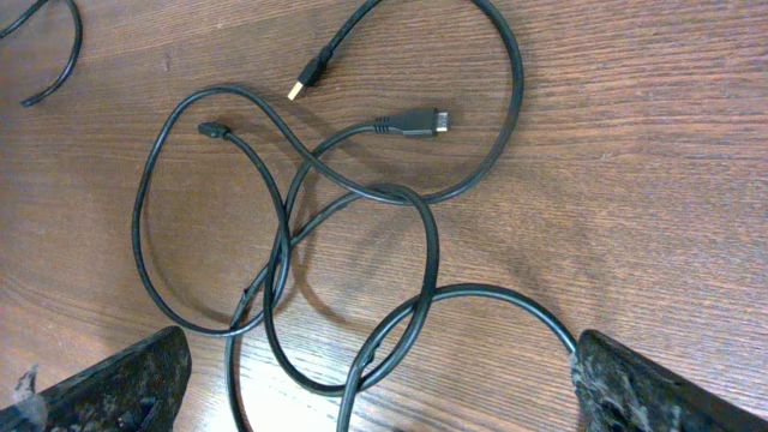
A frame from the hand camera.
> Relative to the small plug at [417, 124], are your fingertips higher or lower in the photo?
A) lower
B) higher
A
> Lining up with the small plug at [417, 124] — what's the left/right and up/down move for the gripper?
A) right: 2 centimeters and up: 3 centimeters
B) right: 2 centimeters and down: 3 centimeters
A
